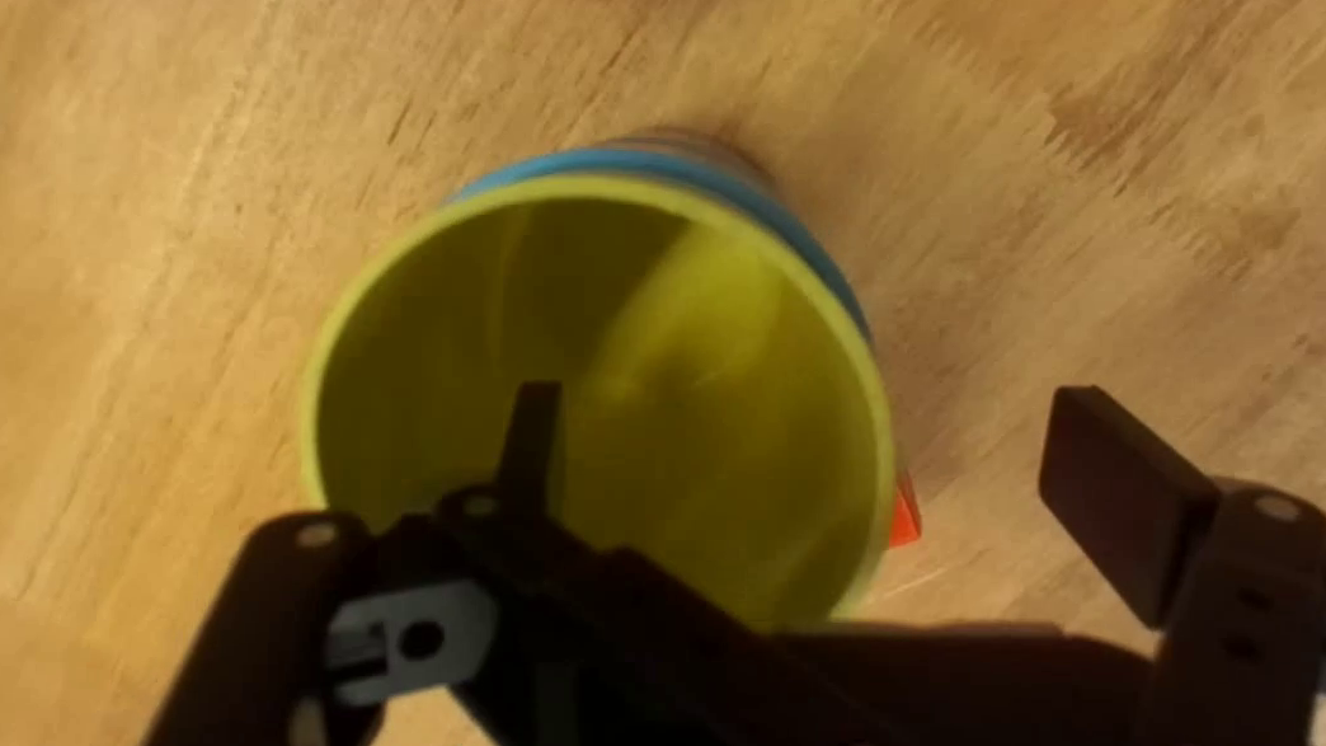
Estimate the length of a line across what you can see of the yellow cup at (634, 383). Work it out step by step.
True span: about 8.1 cm
Edges: (337, 308), (895, 450)
Span in pixels = sqrt((895 - 337)^2 + (450 - 308)^2) = 576 px
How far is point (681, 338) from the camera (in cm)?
21.5
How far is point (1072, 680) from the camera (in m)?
0.089
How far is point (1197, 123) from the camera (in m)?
0.193
